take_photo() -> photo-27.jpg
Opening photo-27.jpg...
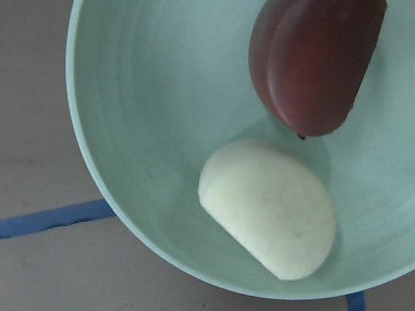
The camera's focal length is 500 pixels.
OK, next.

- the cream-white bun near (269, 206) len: 0.064 m
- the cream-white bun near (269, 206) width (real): 0.042 m
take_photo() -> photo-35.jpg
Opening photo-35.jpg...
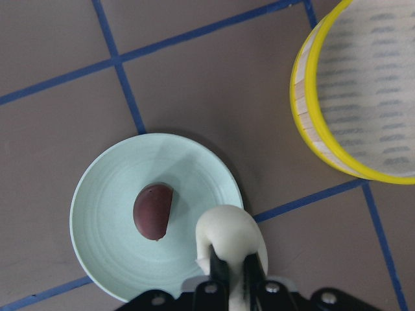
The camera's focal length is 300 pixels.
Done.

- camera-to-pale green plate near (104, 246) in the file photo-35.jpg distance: 0.359 m
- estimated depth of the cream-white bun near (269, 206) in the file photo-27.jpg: 0.201 m
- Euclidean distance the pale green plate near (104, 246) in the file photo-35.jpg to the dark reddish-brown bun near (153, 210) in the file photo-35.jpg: 0.089 m
